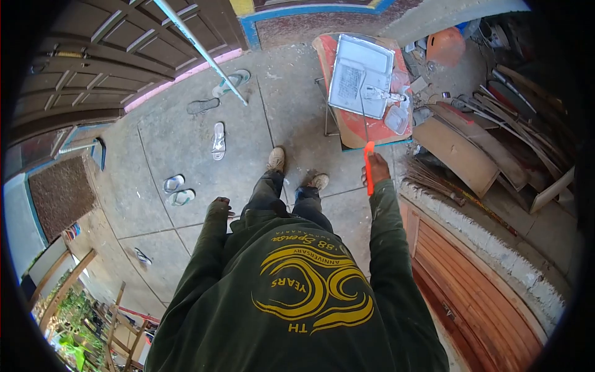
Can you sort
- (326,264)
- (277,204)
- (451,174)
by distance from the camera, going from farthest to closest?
(451,174) → (277,204) → (326,264)

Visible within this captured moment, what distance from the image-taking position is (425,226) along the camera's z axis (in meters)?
1.18

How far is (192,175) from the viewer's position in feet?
3.96

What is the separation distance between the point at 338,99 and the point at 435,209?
85.1cm

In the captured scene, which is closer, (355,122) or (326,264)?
(326,264)

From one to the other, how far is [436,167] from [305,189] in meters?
0.99

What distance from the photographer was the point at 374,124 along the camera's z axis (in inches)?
31.09

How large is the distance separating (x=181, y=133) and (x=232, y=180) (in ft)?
1.69

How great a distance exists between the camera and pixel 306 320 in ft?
0.66

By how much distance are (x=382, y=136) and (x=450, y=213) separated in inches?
22.94

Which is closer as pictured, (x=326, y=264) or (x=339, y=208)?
(x=326, y=264)

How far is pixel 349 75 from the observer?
71.3 cm

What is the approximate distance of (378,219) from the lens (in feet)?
1.43

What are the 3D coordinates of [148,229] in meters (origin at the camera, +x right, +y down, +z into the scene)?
(-1.306, 0.369, 1.281)

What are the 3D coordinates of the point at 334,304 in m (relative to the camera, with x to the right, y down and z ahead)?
(0.053, 0.163, 0.229)

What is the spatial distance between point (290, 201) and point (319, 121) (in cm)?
57.2

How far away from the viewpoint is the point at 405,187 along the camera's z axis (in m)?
1.25

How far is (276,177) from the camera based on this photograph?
3.622ft

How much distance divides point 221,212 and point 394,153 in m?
1.24

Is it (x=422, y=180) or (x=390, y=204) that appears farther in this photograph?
(x=422, y=180)

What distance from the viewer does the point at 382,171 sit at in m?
0.46

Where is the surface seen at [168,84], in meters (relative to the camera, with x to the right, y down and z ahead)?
(-0.926, -0.746, 0.997)

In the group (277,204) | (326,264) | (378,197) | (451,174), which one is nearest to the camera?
(326,264)
